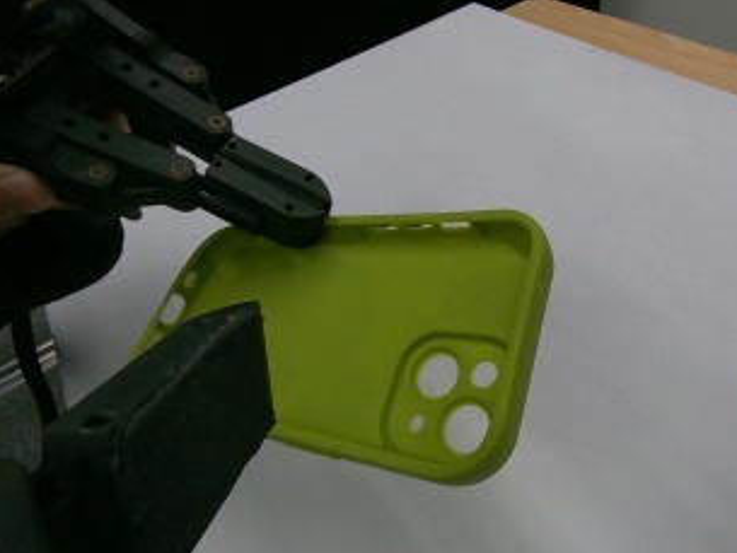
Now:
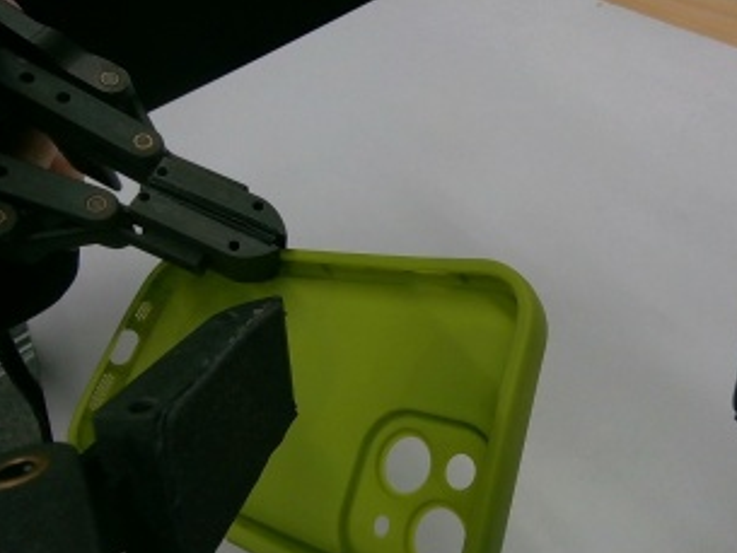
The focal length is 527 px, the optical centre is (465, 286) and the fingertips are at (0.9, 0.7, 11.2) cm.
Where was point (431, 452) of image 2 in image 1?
[458, 363]
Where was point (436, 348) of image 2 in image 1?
[461, 284]
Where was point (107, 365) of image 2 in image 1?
[157, 324]
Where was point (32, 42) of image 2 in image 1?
[134, 39]
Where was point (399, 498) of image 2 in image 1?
[432, 401]
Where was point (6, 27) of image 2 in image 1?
[114, 27]
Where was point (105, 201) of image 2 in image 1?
[185, 166]
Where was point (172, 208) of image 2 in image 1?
[240, 175]
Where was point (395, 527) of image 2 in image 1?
[428, 423]
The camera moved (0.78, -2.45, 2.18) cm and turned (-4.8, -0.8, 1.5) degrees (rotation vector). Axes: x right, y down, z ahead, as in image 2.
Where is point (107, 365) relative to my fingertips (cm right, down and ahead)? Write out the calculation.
Same point in image 1: (157, 324)
Lens distortion: small
Without the rotation = (157, 324) rotated by (4.8, 0.8, -1.5) degrees = (168, 288)
Parallax in y = 288 - 365 = -77 px
Pixels from centre = 288 - 286 = 2 px
Depth = (focal length * move down - pixels from centre * move ahead) / parallax = (527 * (-2.45) - 2 * 2.18) / (-77) = (-1291.15 - 4.36) / (-77) = -1295.51 / (-77) = 16.8 cm
Right of the camera = (x - centre x) * depth / focal length = (107 - 465) * 16.8 / 527 = -11.4 cm
Down from the camera = (y - centre y) * depth / focal length = (365 - 286) * 16.8 / 527 = 2.5 cm
From the fingertips = (right, down, depth) - fingertips = (-11.4, 2.5, 16.8) - (0.9, 0.7, 11.2) = (-12.3, 1.8, 5.6) cm
Would the fingertips close on that exact spot? no
